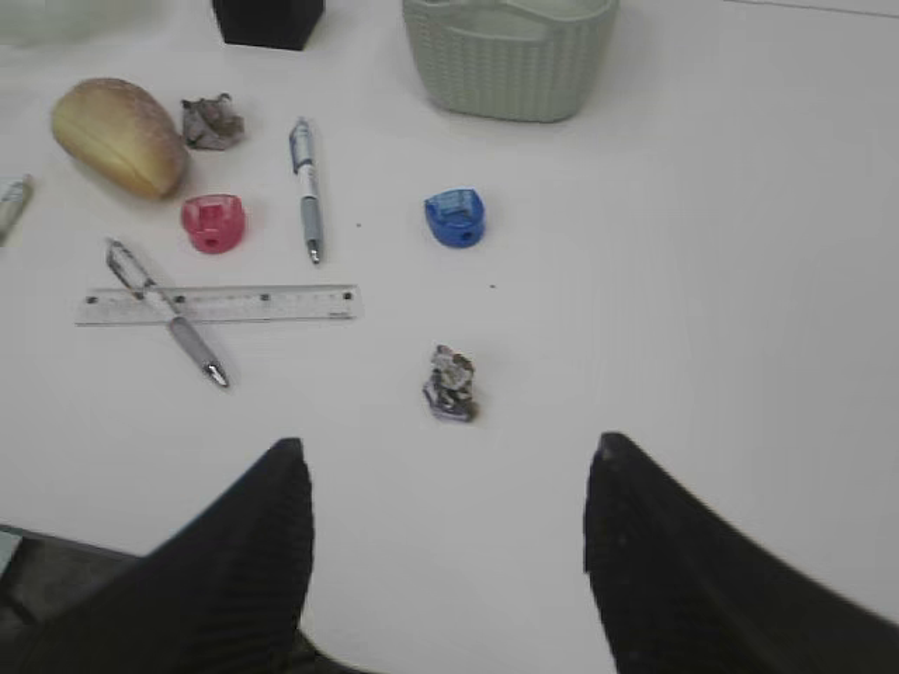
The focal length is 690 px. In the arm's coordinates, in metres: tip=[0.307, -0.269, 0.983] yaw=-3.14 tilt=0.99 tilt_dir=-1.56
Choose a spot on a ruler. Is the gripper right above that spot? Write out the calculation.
Ruler: at (242, 302)
Where the gripper would land: (442, 632)
Offset right in the image: about -0.121 m
Offset up in the image: about 0.187 m
Image right, in the arm's axes = (cos(yaw), sin(yaw)) = (cos(-3.14), sin(-3.14)) = (-1.000, -0.002)
Image up, in the arm's axes = (-sin(yaw), cos(yaw)) = (0.002, -1.000)
Move = offset right * image right + offset up * image up = -0.121 * (-1.000, -0.002) + 0.187 * (0.002, -1.000) = (0.121, -0.187) m
New position = tip + move = (0.307, -0.269) + (0.121, -0.187) = (0.428, -0.456) m
Distance to move = sqrt(0.121^2 + (-0.187)^2) = 0.223 m
Lined up (within 0.02 m)? 0.223 >= 0.02, so no
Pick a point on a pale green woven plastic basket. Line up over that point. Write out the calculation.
Pale green woven plastic basket: at (507, 59)
Where the gripper would land: (442, 632)
Offset right in the image: about 0.048 m
Offset up in the image: about 0.353 m
Image right, in the arm's axes = (cos(yaw), sin(yaw)) = (cos(-3.14), sin(-3.14)) = (-1.000, -0.002)
Image up, in the arm's axes = (-sin(yaw), cos(yaw)) = (0.002, -1.000)
Move = offset right * image right + offset up * image up = 0.048 * (-1.000, -0.002) + 0.353 * (0.002, -1.000) = (-0.047, -0.353) m
New position = tip + move = (0.307, -0.269) + (-0.047, -0.353) = (0.260, -0.622) m
Distance to move = sqrt((-0.047)^2 + (-0.353)^2) = 0.356 m
Already lined up (within 0.02 m)? 0.356 >= 0.02, so no
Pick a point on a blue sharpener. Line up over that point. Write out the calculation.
Blue sharpener: at (454, 211)
Where the gripper would land: (442, 632)
Offset right in the image: about 0.010 m
Offset up in the image: about 0.247 m
Image right, in the arm's axes = (cos(yaw), sin(yaw)) = (cos(-3.14), sin(-3.14)) = (-1.000, -0.002)
Image up, in the arm's axes = (-sin(yaw), cos(yaw)) = (0.002, -1.000)
Move = offset right * image right + offset up * image up = 0.010 * (-1.000, -0.002) + 0.247 * (0.002, -1.000) = (-0.010, -0.247) m
New position = tip + move = (0.307, -0.269) + (-0.010, -0.247) = (0.297, -0.516) m
Distance to move = sqrt((-0.010)^2 + (-0.247)^2) = 0.247 m
Already lined up (within 0.02 m)? 0.247 >= 0.02, so no
